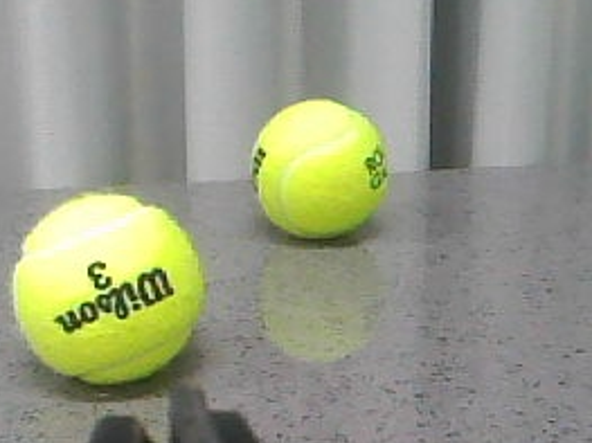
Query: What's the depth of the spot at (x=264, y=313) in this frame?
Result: About 0.459 m.
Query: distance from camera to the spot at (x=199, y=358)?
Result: About 0.413 m.
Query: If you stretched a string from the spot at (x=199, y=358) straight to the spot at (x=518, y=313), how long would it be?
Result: About 0.133 m.
